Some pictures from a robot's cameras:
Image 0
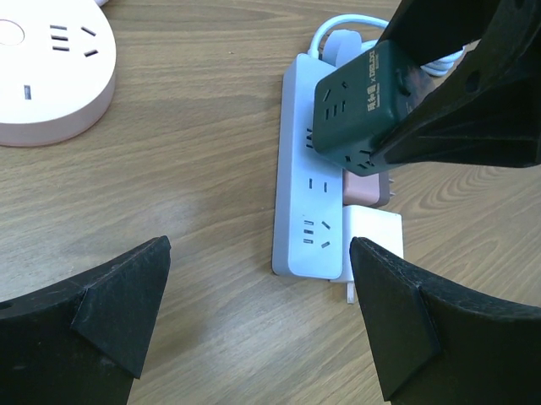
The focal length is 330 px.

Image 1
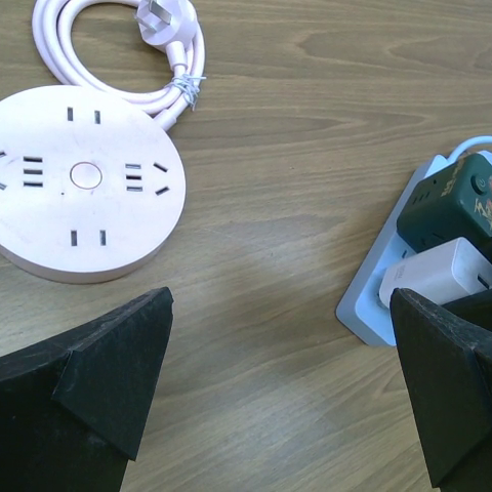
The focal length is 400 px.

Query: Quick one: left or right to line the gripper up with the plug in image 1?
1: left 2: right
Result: 1
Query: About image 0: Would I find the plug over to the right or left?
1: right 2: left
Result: 1
